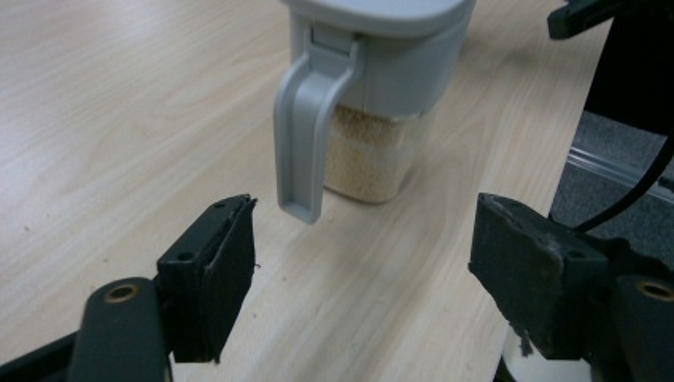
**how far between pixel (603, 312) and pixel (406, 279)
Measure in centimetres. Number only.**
11.5

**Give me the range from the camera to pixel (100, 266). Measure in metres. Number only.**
0.170

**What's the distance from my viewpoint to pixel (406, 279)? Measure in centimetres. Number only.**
17.5

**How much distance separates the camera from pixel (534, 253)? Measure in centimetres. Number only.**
7.3

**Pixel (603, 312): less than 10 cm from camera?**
yes

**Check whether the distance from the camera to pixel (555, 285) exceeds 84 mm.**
no

